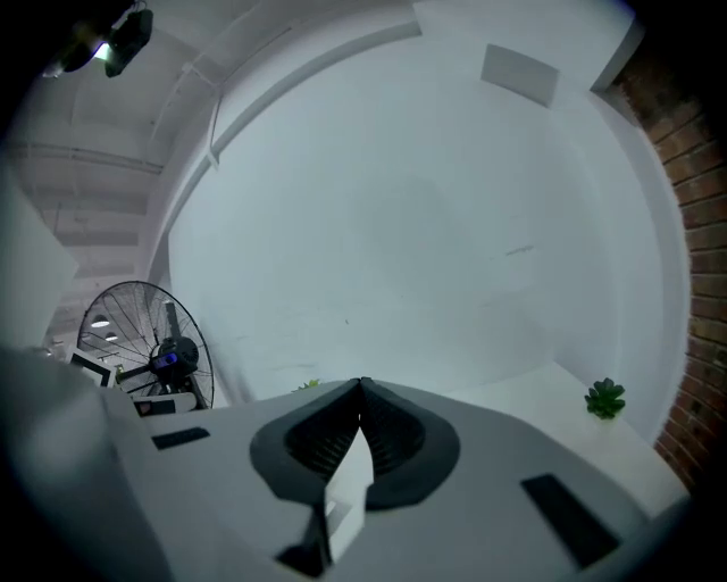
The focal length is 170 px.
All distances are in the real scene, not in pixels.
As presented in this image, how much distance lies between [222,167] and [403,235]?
100.7 cm

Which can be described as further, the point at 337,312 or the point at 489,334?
the point at 337,312

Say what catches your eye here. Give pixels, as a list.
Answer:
- small lamp (115, 40)

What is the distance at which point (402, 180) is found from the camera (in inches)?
14.84

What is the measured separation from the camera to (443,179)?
1.134 feet

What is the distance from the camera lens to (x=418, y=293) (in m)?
0.39

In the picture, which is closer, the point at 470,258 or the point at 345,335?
the point at 470,258

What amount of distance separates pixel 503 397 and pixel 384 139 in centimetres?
70.4

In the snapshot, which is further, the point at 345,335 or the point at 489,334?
the point at 345,335

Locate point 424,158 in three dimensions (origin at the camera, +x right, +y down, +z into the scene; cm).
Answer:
(15.3, -33.6, 35.3)

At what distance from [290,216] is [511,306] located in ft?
2.14

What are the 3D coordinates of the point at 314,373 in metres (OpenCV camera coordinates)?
(-0.158, 0.260, 0.513)

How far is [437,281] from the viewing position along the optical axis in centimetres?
37.5

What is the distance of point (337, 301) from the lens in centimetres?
46.2

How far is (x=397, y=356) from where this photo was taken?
1.375ft

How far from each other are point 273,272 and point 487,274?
24.11 inches

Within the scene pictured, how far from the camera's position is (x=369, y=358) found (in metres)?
0.44

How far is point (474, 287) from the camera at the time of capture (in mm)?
348
